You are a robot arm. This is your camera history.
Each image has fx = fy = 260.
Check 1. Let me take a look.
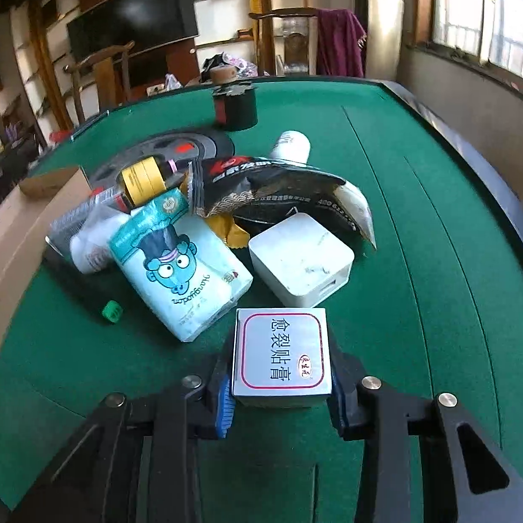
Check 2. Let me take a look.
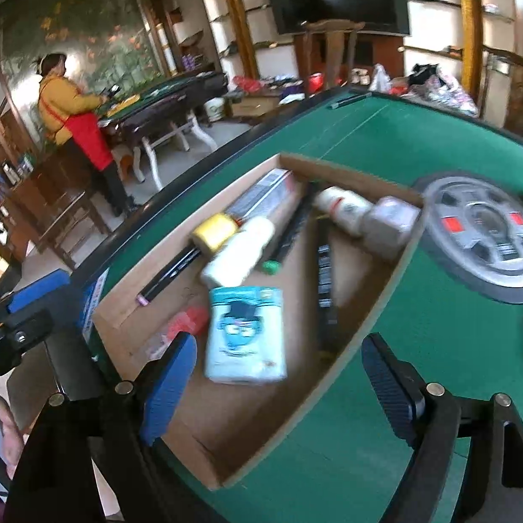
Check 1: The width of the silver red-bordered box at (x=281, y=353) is 1.3 in.
